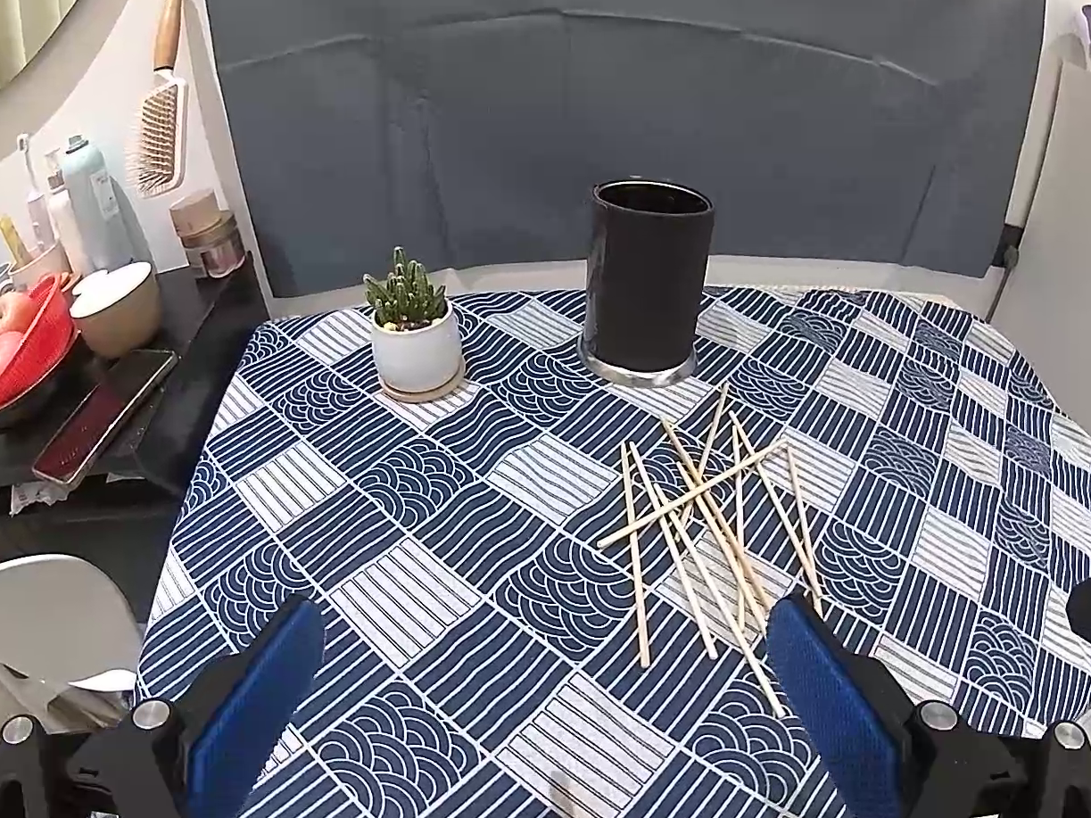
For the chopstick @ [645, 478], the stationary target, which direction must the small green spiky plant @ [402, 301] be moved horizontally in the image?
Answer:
Right
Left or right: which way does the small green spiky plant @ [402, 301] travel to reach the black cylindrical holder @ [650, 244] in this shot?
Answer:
Right
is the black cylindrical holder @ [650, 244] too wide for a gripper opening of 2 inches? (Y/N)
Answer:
Y
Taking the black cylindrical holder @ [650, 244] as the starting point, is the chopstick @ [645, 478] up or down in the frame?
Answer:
Down
